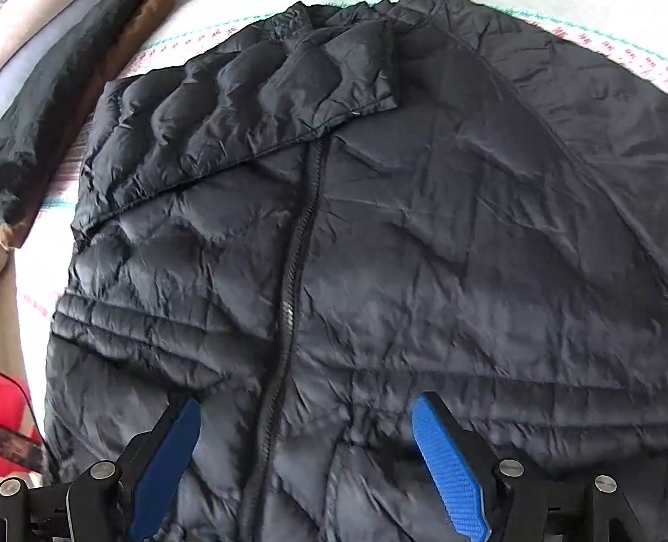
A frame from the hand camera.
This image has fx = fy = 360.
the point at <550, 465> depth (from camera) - 5.6 in
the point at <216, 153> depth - 10.2 in
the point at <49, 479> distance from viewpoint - 9.5 in
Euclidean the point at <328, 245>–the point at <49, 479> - 15.0 in
